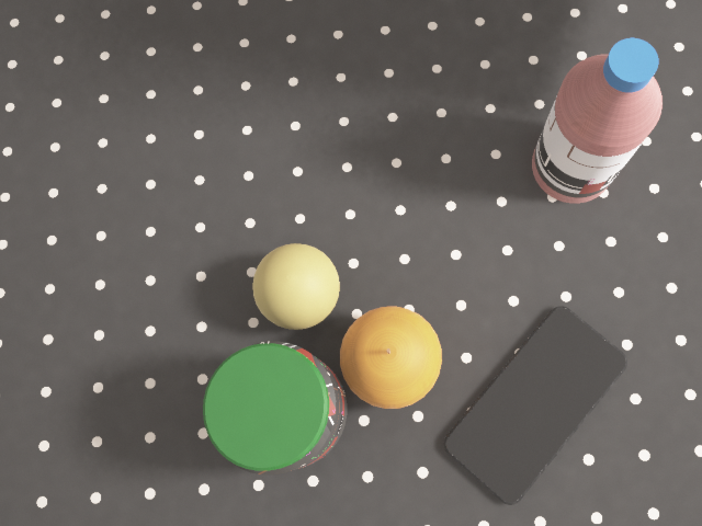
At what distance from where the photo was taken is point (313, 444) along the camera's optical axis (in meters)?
0.46

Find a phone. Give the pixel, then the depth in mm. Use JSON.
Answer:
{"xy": [535, 404], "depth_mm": 537}

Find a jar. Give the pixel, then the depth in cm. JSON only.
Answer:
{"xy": [273, 408], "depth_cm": 46.1}

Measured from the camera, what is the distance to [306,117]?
620 mm

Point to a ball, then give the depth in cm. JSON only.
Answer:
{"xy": [295, 286], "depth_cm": 51.7}

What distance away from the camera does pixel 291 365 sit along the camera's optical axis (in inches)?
18.36

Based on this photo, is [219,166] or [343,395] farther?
[219,166]

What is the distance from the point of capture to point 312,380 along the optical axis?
46.3 centimetres

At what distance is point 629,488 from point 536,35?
1.270ft

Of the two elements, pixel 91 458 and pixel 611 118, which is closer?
pixel 611 118

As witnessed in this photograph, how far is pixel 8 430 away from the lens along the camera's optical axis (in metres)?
0.58

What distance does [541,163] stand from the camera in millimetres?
557

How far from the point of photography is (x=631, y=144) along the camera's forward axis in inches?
18.23

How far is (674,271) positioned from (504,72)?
222mm

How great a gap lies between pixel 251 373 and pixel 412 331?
4.61 inches

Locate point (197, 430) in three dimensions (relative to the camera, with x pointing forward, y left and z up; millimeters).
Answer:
(565, 121, -132)

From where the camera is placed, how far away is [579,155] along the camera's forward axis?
0.49 m

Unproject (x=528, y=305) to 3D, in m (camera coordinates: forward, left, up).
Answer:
(0.564, -0.143, -0.034)

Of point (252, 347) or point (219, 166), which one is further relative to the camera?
point (219, 166)

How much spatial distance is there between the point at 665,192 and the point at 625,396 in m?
0.17

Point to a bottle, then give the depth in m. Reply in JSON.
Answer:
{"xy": [598, 122], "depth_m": 0.454}
